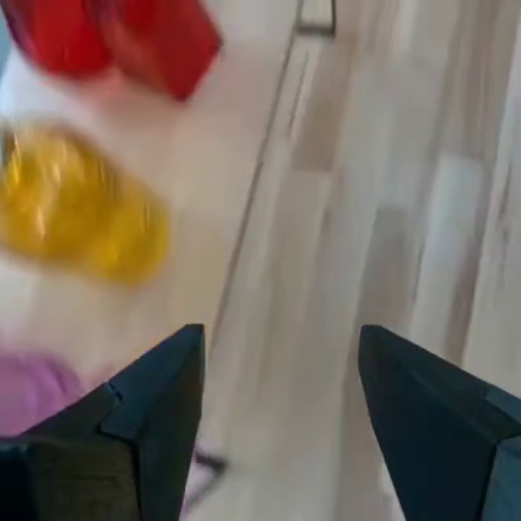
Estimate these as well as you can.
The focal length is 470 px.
(1) Along the line the hand is pointing, how far ahead of the fingertips does the red vase at x=51, y=26 lie? Answer in meters. Just the number.
Solution: 0.210
(2) Shift needed to aim at the red vase at x=51, y=26, excluding any forward motion? Answer in meters.
Solution: left by 0.126, then up by 0.094
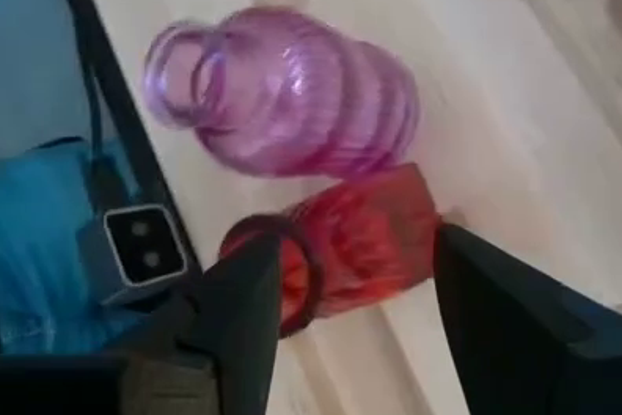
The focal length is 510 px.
(3) Along the line the hand is pointing, how far ahead of the fingertips does the ribbed pink vase lie? Answer in meters. Just the number.
Solution: 0.063
(4) Shift needed to aim at the ribbed pink vase, excluding any forward motion? Answer in meters.
Solution: left by 0.017, then up by 0.018
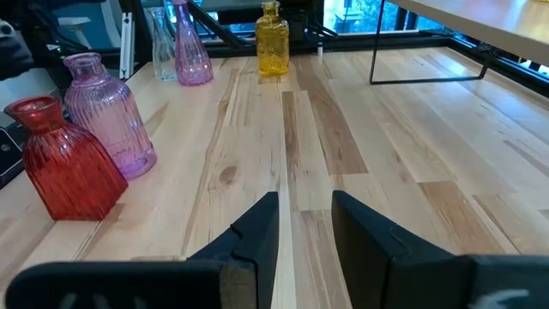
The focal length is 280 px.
(5) Along the line the hand is pointing, how far ahead of the fingertips does the ribbed pink vase at x=101, y=107 lie? Answer in meters. Just the number.
Solution: 0.170
(6) Shift needed to aim at the ribbed pink vase at x=101, y=107, excluding any forward motion? Answer in meters.
Solution: left by 0.183, then up by 0.005
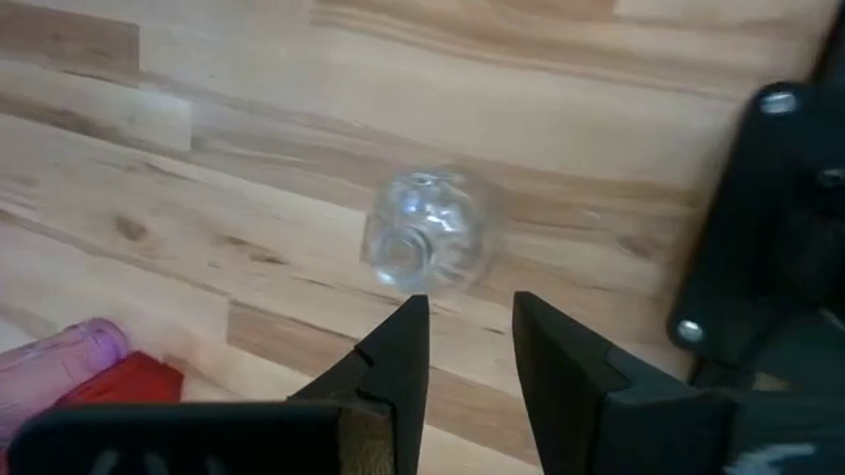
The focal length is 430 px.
(7) Along the line the hand is pointing, how far ahead of the fingertips does the ribbed pink vase lie? Answer in meters. Just the number.
Solution: 0.172
(8) Shift needed to aim at the ribbed pink vase, excluding any forward motion? Answer in meters.
Solution: left by 0.299, then down by 0.146
